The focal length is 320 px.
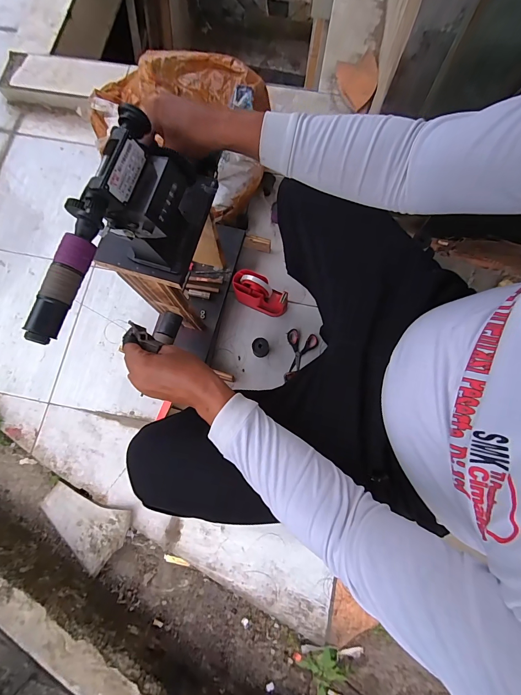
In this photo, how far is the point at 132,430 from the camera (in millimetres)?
835

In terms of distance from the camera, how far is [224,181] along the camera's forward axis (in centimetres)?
86.6

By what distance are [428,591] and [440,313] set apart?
1.073ft

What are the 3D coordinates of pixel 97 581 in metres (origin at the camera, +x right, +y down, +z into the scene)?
(-0.400, 0.572, 0.789)

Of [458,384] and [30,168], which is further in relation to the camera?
[30,168]

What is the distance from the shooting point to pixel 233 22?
1.89 meters

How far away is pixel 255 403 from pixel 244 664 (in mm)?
727

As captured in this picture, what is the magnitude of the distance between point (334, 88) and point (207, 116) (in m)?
0.80

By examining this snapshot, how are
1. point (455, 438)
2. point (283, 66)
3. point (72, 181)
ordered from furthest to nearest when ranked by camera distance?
point (283, 66) → point (72, 181) → point (455, 438)

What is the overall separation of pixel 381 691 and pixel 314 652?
184 millimetres

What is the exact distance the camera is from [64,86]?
3.294 feet

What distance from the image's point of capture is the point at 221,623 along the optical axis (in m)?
0.77

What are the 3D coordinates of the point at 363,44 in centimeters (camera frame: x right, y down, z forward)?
(32.3, -95.3, 101.5)

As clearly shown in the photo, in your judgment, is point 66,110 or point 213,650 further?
point 66,110

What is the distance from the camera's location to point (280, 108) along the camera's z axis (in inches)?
39.31

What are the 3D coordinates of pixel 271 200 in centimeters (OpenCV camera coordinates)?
(3.4, -44.1, 96.6)

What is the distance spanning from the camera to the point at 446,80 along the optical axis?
1.965ft

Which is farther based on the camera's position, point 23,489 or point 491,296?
point 23,489

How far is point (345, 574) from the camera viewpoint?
33.2 cm

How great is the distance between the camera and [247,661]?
0.75 m

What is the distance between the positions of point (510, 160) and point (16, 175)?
1.29 meters

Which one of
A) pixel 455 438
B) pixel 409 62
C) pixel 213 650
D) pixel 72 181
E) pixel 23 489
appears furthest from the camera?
pixel 72 181

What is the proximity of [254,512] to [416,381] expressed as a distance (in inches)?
11.83
